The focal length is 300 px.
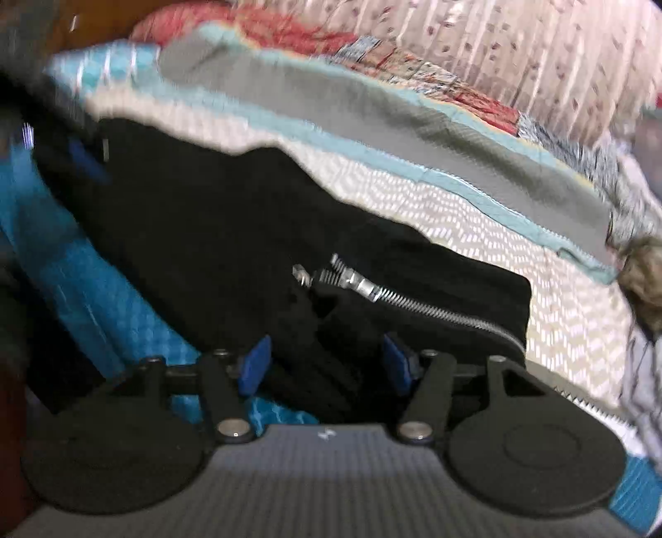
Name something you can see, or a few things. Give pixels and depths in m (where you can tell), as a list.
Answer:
- zipper (414, 302)
- pants (207, 232)
- curtain (538, 54): 0.813 m

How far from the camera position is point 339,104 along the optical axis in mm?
696

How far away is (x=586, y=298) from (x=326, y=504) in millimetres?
528

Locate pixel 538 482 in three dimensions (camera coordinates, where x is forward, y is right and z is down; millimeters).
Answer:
(34, 37, 38)

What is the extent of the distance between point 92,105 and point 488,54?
1.449m

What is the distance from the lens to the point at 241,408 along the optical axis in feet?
0.207

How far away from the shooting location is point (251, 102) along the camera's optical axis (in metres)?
0.673

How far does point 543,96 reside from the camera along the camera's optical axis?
936 millimetres

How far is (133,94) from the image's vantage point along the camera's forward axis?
0.628 m

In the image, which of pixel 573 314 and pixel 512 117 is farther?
pixel 512 117

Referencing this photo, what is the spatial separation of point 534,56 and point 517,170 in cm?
81.5

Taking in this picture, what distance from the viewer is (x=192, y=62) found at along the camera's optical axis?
72.7 cm

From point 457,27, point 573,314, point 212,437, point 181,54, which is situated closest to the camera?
point 212,437

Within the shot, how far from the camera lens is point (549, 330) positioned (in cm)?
29.1

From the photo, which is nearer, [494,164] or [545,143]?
[494,164]

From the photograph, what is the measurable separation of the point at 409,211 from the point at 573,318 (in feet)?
0.951

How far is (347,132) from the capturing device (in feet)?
2.115

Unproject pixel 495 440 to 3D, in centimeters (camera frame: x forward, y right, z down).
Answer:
(4.8, 3.4, 3.5)
